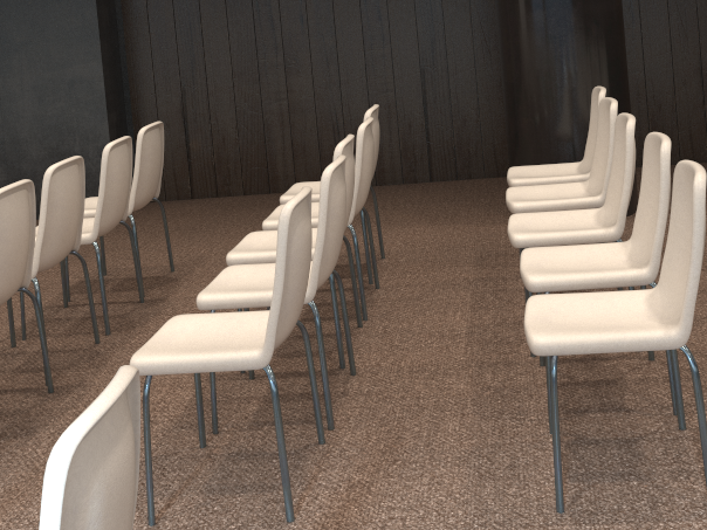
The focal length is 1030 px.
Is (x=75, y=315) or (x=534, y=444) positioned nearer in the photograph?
(x=534, y=444)

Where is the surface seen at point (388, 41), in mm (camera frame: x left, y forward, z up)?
(-267, 7856, 1720)

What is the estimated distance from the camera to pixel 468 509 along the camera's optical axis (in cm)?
312

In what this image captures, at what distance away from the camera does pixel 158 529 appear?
3.20 m

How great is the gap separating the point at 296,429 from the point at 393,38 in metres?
4.70

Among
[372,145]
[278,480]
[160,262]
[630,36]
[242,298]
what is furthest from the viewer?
[630,36]

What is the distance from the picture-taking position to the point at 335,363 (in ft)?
14.4

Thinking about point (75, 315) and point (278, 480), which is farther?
point (75, 315)

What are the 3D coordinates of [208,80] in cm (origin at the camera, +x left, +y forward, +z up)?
(116, 810, 145)

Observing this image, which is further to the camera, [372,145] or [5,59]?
[5,59]

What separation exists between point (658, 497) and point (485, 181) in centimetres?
500

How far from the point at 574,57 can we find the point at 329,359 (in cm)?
267

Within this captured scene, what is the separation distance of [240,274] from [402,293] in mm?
1393

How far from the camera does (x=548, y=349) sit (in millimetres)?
2971

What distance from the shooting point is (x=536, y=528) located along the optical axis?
2986mm

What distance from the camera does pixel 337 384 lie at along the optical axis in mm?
4152

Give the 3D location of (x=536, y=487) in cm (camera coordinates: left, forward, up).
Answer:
(-54, 321, -63)

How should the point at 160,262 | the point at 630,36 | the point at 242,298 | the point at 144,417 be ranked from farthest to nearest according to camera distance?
the point at 630,36 > the point at 160,262 > the point at 242,298 > the point at 144,417

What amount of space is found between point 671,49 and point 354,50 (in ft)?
8.02

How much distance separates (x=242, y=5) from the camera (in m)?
7.92

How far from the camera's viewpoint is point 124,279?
6.07 meters

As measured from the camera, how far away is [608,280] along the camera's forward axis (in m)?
3.52

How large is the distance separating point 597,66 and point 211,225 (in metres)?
2.90
